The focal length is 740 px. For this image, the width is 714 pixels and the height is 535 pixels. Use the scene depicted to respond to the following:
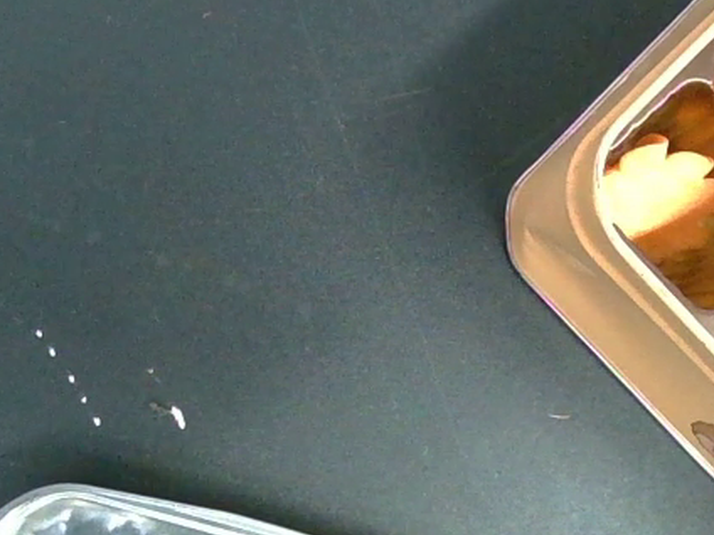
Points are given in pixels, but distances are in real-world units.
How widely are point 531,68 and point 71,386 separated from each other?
153mm

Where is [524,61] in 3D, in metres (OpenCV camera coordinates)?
(0.048, -0.059, 0.212)

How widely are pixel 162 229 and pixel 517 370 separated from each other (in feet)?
0.340

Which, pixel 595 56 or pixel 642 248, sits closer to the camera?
pixel 642 248

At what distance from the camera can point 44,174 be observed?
192 mm

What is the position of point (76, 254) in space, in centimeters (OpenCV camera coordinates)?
(-7.1, -0.3, 19.2)

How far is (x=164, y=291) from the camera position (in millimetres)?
193

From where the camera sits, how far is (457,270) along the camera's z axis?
20.4cm

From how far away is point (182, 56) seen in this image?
0.200 metres

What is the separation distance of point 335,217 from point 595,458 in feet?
0.331

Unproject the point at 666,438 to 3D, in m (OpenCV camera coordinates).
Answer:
(0.091, 0.050, 0.207)

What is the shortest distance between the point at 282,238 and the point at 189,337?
0.117 feet

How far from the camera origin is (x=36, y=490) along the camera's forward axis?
0.591 ft

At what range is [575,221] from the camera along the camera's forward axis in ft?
0.518

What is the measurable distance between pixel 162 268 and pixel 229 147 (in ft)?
0.120

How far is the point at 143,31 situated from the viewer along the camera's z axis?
0.654 ft

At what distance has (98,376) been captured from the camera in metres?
0.189

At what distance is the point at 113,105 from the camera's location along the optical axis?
19.6 cm

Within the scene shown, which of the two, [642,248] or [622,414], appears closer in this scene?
[642,248]

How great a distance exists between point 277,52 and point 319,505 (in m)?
0.122

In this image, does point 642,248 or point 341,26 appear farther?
point 341,26
